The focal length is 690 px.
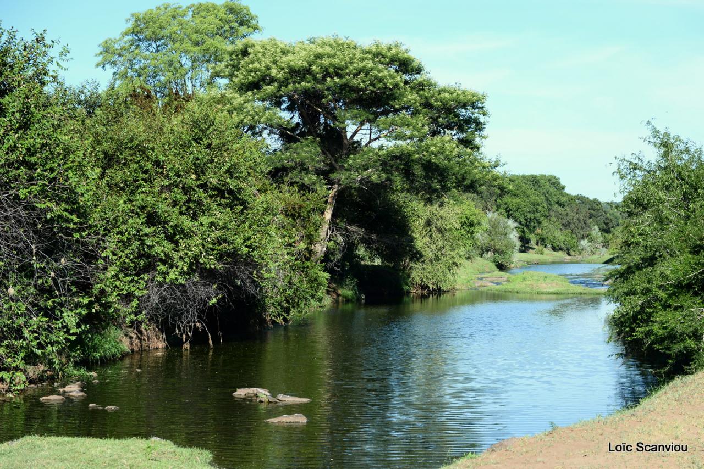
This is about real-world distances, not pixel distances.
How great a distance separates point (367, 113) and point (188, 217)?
19.1 metres

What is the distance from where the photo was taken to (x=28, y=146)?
68.2ft

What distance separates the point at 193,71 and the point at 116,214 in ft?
146

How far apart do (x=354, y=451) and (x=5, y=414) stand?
411 inches

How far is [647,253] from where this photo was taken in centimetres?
2683

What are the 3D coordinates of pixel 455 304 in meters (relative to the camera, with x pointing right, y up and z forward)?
(8.55, -5.81, 56.91)

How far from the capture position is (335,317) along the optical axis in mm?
47094

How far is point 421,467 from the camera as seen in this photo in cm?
1600

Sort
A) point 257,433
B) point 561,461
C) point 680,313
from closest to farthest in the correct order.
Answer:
1. point 561,461
2. point 257,433
3. point 680,313

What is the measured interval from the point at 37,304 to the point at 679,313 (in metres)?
21.0

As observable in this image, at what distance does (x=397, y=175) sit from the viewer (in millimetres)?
45844

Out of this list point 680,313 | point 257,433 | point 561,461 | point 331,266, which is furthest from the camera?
point 331,266

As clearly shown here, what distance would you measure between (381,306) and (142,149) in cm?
2869

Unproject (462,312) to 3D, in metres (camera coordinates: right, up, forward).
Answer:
(8.23, -5.81, 51.22)

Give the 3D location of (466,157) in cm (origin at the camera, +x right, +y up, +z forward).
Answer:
(769, 521, 4625)

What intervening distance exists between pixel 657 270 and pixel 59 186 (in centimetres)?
2054

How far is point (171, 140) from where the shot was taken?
1186 inches

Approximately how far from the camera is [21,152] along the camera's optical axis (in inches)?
806

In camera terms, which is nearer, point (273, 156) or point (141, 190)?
point (141, 190)

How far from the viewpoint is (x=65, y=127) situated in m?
25.4

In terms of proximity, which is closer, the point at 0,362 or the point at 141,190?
the point at 0,362

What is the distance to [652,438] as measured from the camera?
13.4 m

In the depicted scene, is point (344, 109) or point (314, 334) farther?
point (344, 109)
